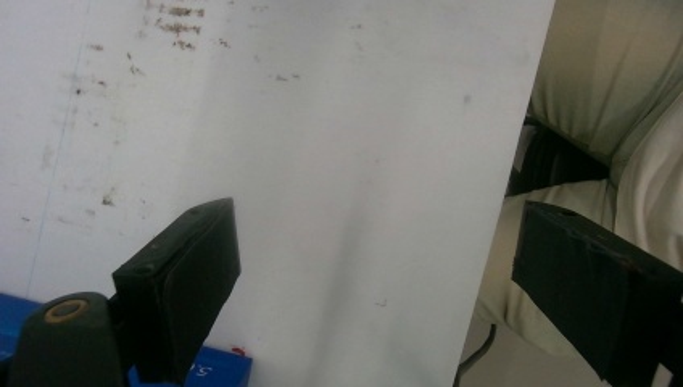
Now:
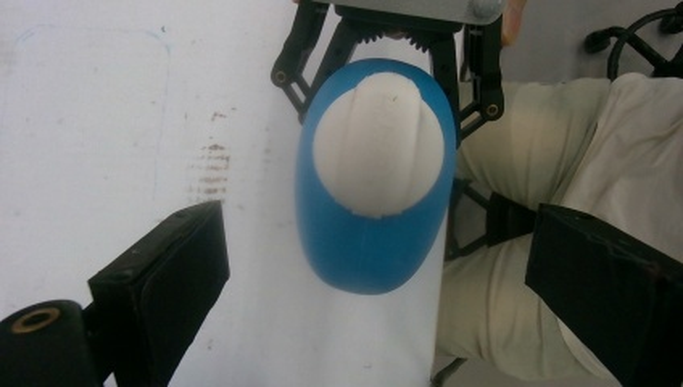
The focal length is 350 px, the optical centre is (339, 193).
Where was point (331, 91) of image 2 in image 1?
moved
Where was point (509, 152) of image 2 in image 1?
[591, 63]
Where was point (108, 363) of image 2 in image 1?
on the gripper
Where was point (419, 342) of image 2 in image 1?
[462, 277]
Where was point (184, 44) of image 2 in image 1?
out of view
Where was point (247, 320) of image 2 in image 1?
hidden
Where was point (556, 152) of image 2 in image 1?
[659, 67]
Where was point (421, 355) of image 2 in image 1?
[461, 296]
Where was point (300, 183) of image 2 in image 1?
moved
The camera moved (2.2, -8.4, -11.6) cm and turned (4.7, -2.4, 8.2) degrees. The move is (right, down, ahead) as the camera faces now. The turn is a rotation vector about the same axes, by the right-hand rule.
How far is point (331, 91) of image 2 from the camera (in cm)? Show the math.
Match in image 1: it moved, so can't triangulate
Depth by eye ≈ 11.0 cm
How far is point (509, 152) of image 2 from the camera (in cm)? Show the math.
Match in image 1: (591, 63)
Lens distortion: small
Corrected for the turn = (591, 63) rotated by (-4.7, 2.4, -8.2) degrees = (586, 56)
Parallax in y = 56 − 152 = -96 px
Pixels from centre = 56 − 193 = -137 px
Depth = (focal length × move down − pixels from centre × move ahead) ÷ parallax = (350 × (-8.4) − (-137) × (-11.6)) ÷ (-96) = (-2940 − 1589.2) ÷ (-96) = -4529.2 ÷ (-96) = 47.2 cm
